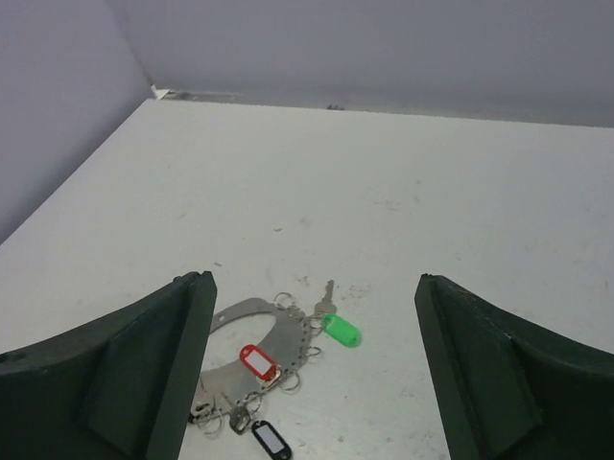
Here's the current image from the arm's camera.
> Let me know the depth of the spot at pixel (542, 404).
The spot at pixel (542, 404) sits about 6.6 cm away.
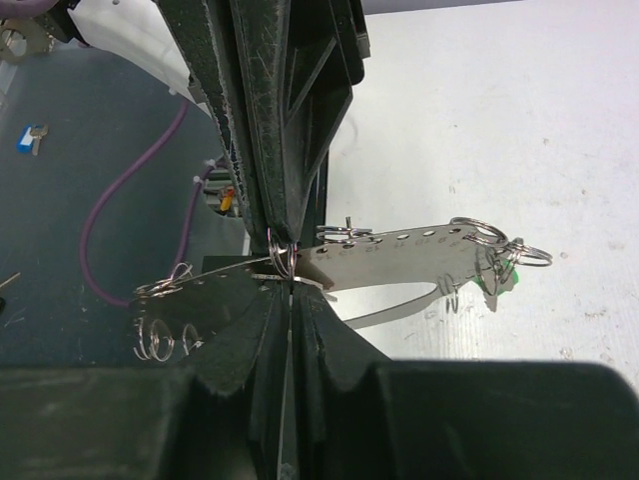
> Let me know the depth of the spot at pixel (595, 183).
The spot at pixel (595, 183) sits about 46.6 cm away.
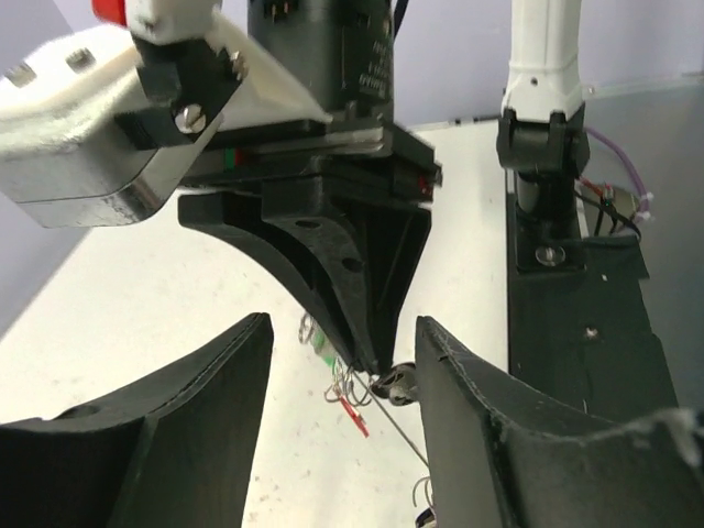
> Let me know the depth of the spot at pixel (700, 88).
The spot at pixel (700, 88) sits about 67.3 cm away.
